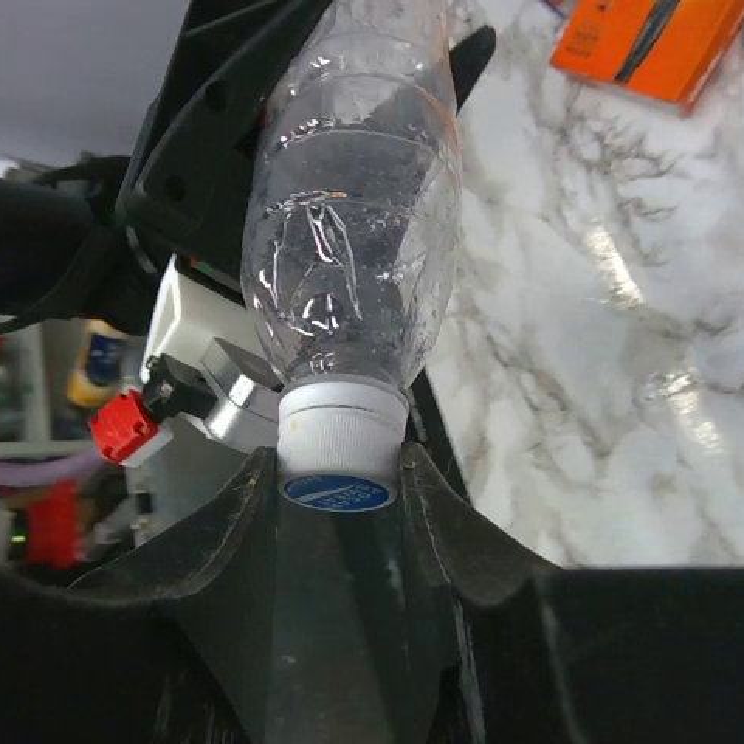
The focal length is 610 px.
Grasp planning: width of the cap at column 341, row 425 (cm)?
2.8 cm
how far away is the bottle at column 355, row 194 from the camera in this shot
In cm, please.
15.3 cm
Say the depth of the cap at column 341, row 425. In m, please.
0.132 m
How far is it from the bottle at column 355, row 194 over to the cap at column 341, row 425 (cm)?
6.0 cm
